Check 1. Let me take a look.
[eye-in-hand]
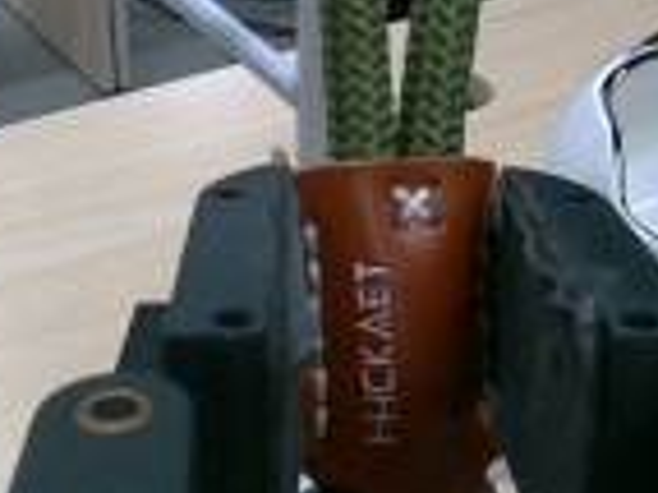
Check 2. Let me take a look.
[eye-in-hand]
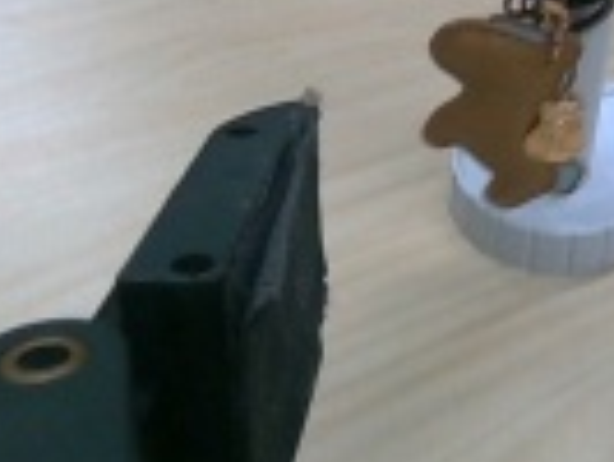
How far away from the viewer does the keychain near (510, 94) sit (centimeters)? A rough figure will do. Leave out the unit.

23

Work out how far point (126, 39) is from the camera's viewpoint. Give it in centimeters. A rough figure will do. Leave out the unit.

35

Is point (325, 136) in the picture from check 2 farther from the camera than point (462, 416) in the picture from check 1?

yes

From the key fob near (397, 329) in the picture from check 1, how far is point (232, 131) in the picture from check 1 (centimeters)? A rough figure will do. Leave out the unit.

41

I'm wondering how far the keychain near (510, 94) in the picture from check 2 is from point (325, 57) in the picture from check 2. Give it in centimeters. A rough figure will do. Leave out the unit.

12

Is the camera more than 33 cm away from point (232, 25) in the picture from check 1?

no

